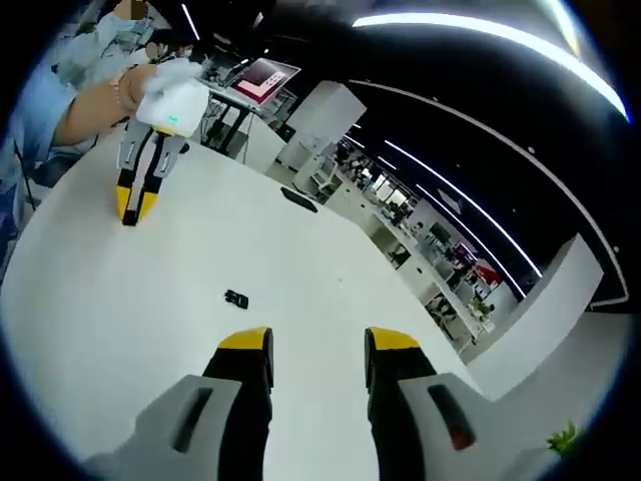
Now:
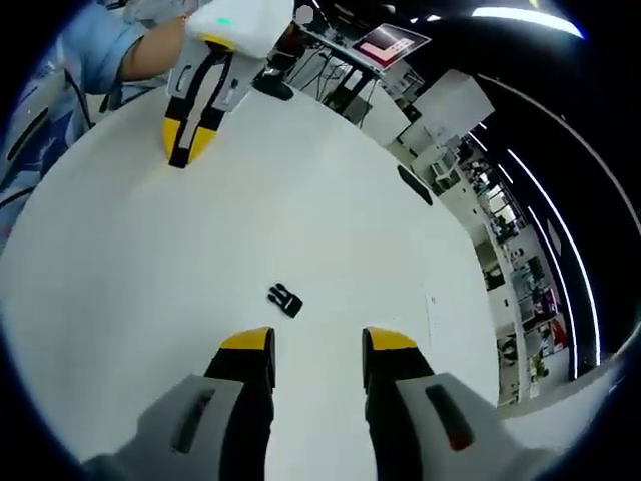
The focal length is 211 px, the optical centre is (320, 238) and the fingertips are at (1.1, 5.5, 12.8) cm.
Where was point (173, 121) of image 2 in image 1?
[124, 189]
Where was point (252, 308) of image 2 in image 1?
[214, 310]
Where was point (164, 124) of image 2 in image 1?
[117, 192]
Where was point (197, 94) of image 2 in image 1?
[138, 164]
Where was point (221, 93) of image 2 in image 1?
[159, 164]
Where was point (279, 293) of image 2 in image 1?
[231, 296]
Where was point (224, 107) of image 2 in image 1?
[162, 174]
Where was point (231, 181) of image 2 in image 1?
[172, 230]
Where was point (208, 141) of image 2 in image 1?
[153, 202]
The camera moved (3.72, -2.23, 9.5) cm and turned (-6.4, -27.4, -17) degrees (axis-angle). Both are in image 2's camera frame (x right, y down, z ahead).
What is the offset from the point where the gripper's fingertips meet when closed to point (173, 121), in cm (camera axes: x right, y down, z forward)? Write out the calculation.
In image 1: (124, 189)
Lens distortion: too large to triangulate
Estimated depth ≈ 14.2 cm
Right of the camera ≈ -14.0 cm
Down from the camera ≈ -11.2 cm
From the fingertips = (right, down, depth) - fingertips = (-14.0, -11.2, 14.2) - (1.1, 5.5, 12.8) = (-15.1, -16.7, 1.4) cm
Is that point where the fingertips would close? no
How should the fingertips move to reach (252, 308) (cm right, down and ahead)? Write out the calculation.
In image 1: (214, 310)
Lens distortion: too large to triangulate
Estimated depth ≈ 16.0 cm
Right of the camera ≈ -5.5 cm
Down from the camera ≈ 5.7 cm
From the fingertips = (right, down, depth) - fingertips = (-5.5, 5.7, 16.0) - (1.1, 5.5, 12.8) = (-6.6, 0.2, 3.2) cm
Is that point where the fingertips would close? no
